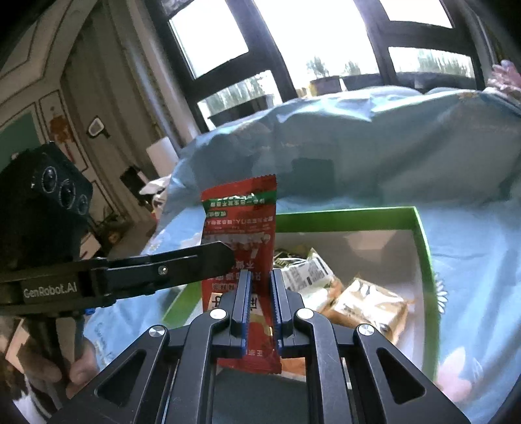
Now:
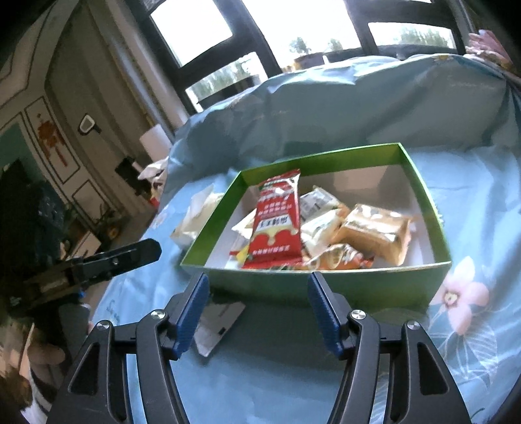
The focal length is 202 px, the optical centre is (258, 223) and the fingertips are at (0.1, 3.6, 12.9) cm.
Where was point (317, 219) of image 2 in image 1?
[307, 298]
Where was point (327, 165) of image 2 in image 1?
[330, 224]
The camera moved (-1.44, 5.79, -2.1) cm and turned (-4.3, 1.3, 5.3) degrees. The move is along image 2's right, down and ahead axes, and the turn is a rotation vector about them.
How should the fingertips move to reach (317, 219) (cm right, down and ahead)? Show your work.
In image 1: (307, 298)
Lens distortion: too large to triangulate
Depth ≈ 20.8 cm
Right of the camera ≈ 6.3 cm
Down from the camera ≈ -0.3 cm
Offset = (right, down, depth) - fingertips = (6.3, -0.3, 20.8) - (0.1, 3.6, 12.9) = (6.2, -3.9, 7.9) cm
Between the fingers? no
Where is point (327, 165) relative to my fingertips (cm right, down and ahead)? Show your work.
In image 1: (330, 224)
Lens distortion: too large to triangulate
Depth ≈ 27.9 cm
Right of the camera ≈ 10.3 cm
Down from the camera ≈ -8.5 cm
Offset = (right, down, depth) - fingertips = (10.3, -8.5, 27.9) - (0.1, 3.6, 12.9) = (10.2, -12.1, 15.0) cm
Between the fingers? no
